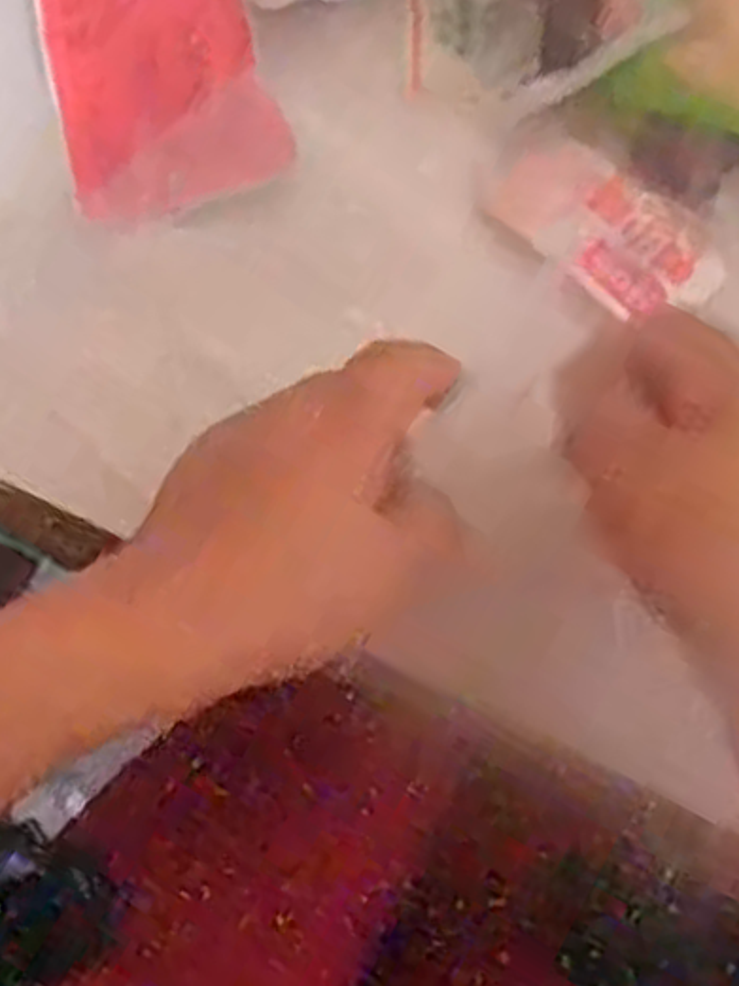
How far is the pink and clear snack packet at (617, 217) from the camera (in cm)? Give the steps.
Opposite edges: (510, 156), (705, 304)
Actual span ≈ 8.1 cm
Apparent span = √((705 − 510)² + (304 − 156)²) = 245 px
Focal length ≈ 1310 px
Distance from the camera = focal length × actual span ÷ apparent span = 1310 × 8.1 ÷ 245 = 43.3 cm
